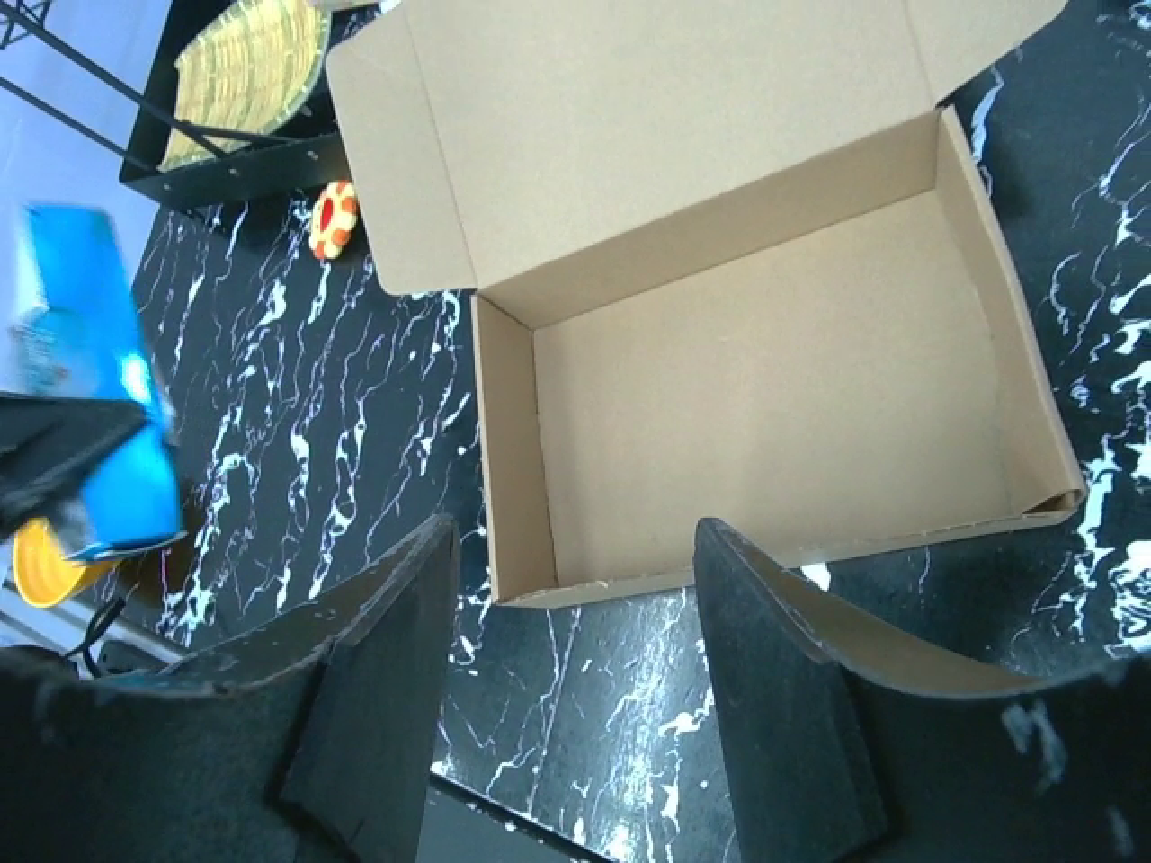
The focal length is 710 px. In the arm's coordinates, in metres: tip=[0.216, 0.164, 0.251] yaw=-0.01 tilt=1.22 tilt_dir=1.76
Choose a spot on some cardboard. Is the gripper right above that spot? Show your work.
Cardboard: at (713, 211)
Going straight down, the gripper lands at: (809, 600)
Offset right in the picture: about -0.017 m
Offset up in the picture: about 0.193 m
Picture right, in the arm's axes = (cos(yaw), sin(yaw)) = (cos(-0.01), sin(-0.01)) = (1.000, -0.010)
Picture up, in the arm's axes = (-sin(yaw), cos(yaw)) = (0.010, 1.000)
Move = offset right * picture right + offset up * picture up = -0.017 * (1.000, -0.010) + 0.193 * (0.010, 1.000) = (-0.015, 0.193) m
New position = tip + move = (0.216, 0.164) + (-0.015, 0.193) = (0.201, 0.357) m
Distance to move = sqrt((-0.015)^2 + 0.193^2) = 0.194 m
Lined up (within 0.02 m)? 0.194 >= 0.02, so no
